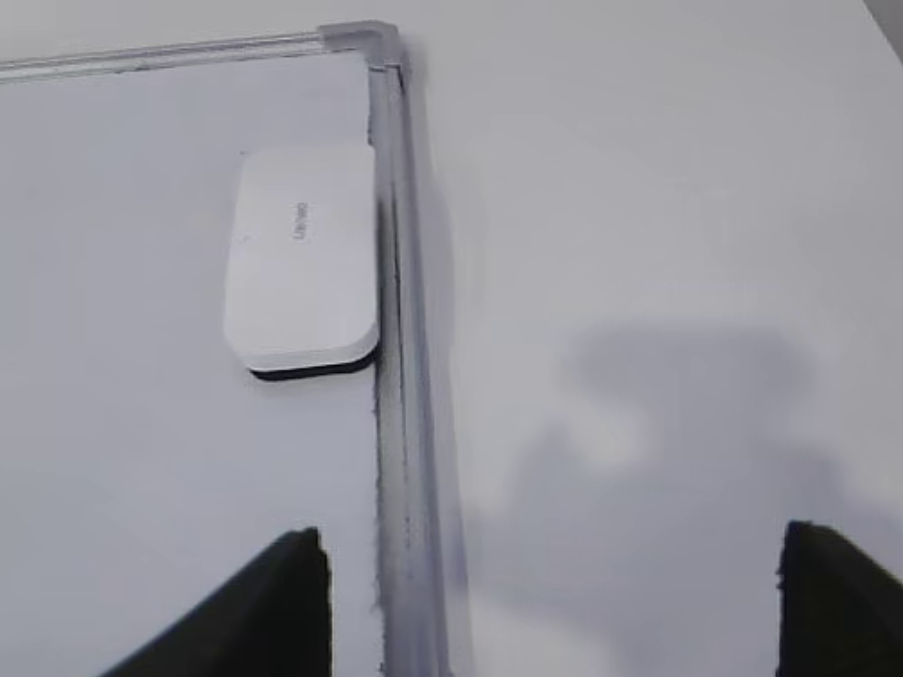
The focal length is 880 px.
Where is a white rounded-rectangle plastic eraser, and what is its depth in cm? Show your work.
Position in the image: (302, 246)
Endpoints: (229, 262), (374, 259)
Size in pixels = sqrt((374 - 229)**2 + (262 - 259)**2) = 145 px
Real size ~ 6.1 cm
Depth = focal length * real size / size in pixels = 880 * 6.1 / 145 = 37.0 cm
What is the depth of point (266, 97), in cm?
49.2
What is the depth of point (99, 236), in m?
0.428
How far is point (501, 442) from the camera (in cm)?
36.3
